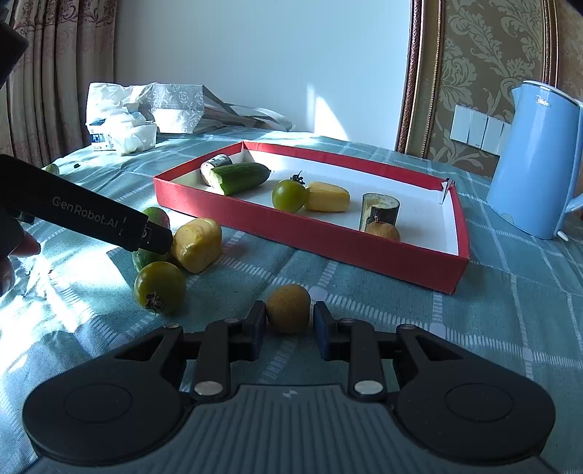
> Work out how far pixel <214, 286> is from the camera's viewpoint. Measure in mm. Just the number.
190
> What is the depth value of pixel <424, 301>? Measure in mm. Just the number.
186
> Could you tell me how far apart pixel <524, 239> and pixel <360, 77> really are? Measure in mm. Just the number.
575
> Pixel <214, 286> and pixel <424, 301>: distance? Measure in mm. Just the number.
157
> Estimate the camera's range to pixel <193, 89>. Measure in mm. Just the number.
514
